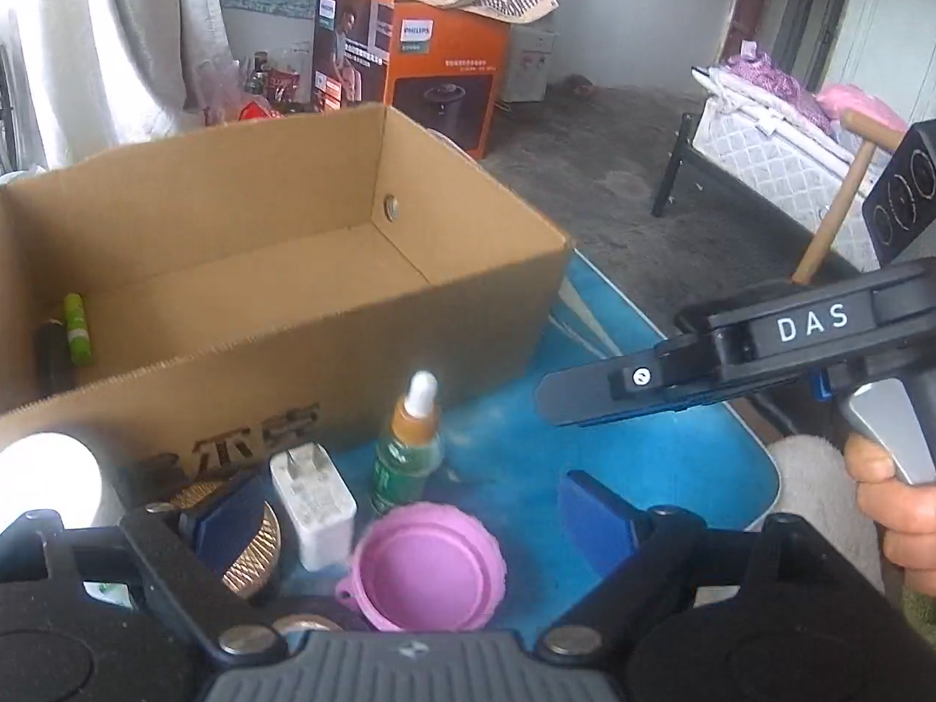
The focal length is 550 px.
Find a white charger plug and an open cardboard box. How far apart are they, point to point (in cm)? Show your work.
White charger plug: pixel (315, 504), depth ≈ 24.2 cm
Open cardboard box: pixel (274, 356), depth ≈ 23.6 cm
Gap across the image ≈ 6.9 cm
Depth gap = 24.2 − 23.6 = 0.6 cm
Total distance = √(gap across the image² + depth gap²) = √(6.9² + 0.6²) = 6.9 cm
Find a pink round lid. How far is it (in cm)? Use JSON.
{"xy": [429, 574], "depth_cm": 23.1}
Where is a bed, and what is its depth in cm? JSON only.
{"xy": [776, 142], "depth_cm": 117.7}
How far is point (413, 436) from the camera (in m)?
0.25
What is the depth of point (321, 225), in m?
0.46
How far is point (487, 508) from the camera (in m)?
0.32
